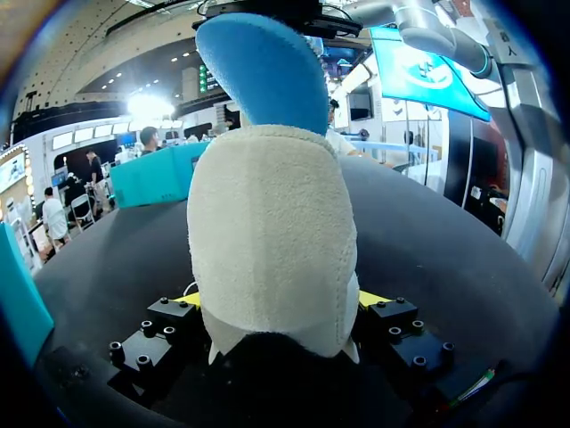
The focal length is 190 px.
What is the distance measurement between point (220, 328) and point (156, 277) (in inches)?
6.55

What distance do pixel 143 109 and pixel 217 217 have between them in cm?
712.1

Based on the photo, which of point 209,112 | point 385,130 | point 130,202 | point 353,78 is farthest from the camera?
point 209,112

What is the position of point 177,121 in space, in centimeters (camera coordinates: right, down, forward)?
(-364.3, -333.6, 513.5)

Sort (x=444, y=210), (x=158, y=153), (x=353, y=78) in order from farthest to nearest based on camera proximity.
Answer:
(x=353, y=78) > (x=158, y=153) > (x=444, y=210)

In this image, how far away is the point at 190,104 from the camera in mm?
5122

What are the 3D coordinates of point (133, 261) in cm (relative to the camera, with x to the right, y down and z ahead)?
(-20.7, 6.0, 19.4)

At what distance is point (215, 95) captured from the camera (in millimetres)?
5349

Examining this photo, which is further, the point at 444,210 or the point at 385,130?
the point at 385,130

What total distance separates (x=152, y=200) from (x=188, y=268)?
368 mm

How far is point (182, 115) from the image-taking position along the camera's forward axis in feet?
16.854

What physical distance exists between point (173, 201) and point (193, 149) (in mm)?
159

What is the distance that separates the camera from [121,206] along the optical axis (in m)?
0.446

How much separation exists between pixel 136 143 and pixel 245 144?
6.653 meters

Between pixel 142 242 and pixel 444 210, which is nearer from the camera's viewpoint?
pixel 142 242

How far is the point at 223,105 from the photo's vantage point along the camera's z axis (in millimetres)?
5590

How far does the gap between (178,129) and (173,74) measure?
2.245m

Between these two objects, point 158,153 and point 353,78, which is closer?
point 158,153

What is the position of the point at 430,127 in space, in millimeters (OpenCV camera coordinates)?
(2514, -1560, 2192)

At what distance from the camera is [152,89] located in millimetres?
4078

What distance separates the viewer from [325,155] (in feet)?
0.198

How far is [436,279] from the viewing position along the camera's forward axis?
0.132m

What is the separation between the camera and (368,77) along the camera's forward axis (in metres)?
3.719
